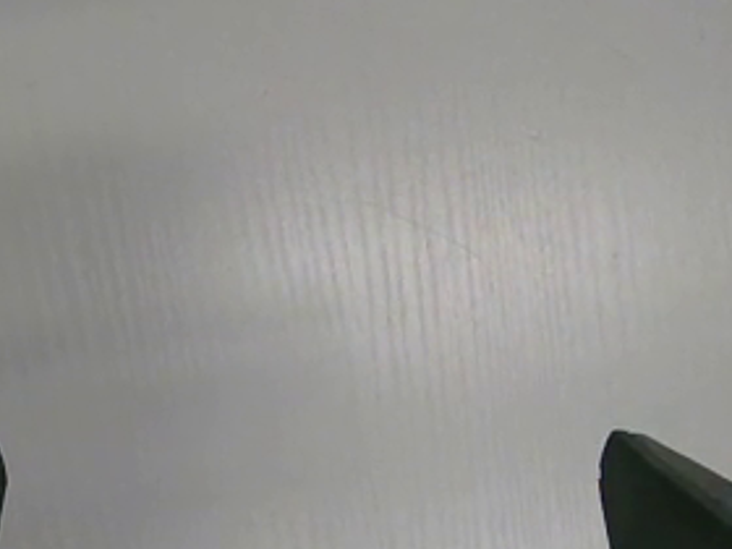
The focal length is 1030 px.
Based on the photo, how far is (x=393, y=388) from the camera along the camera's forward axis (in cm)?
28.4

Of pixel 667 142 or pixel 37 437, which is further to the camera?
pixel 667 142

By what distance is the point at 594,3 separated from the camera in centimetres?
29.4

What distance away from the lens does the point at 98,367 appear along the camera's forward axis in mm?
269

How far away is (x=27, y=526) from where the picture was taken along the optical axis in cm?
26.6

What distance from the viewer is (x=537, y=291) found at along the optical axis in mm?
291

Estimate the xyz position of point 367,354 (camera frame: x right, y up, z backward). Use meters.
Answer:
(-0.002, -0.023, -0.283)

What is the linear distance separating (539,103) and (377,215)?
0.182ft

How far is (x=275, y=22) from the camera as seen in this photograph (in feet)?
0.913

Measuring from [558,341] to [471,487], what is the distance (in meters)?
0.048

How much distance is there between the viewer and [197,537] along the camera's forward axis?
0.275 m

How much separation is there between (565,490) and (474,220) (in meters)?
0.081

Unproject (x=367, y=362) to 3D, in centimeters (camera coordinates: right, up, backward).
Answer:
(-0.2, -2.5, -28.3)

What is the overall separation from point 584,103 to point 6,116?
6.19 inches

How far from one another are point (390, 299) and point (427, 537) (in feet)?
0.223

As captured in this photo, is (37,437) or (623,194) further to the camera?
(623,194)

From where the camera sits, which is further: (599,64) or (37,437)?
(599,64)

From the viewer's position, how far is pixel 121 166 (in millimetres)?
271

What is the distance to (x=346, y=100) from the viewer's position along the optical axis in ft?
0.923

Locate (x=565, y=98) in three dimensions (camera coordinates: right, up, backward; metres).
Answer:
(0.054, 0.048, -0.292)

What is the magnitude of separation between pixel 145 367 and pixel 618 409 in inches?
5.28
